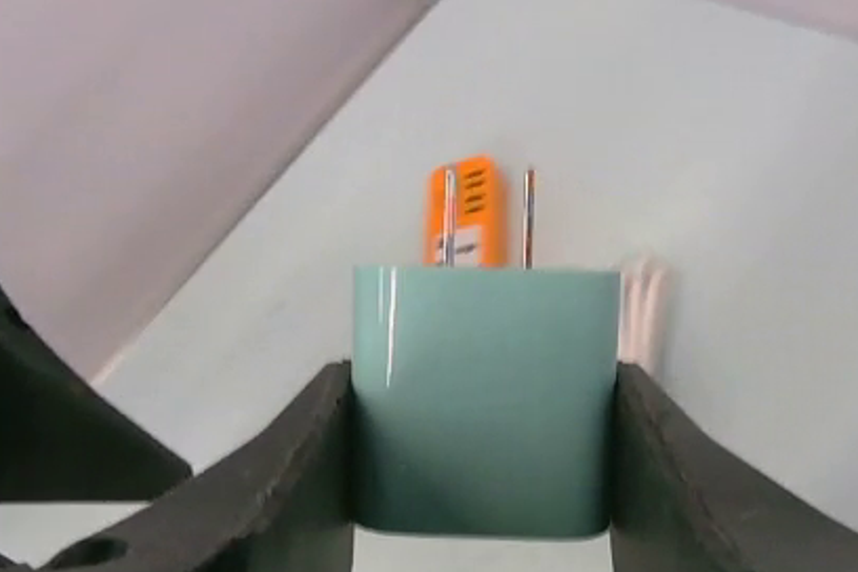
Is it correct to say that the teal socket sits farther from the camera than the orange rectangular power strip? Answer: no
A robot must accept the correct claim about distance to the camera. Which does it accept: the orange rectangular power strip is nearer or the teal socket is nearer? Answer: the teal socket is nearer
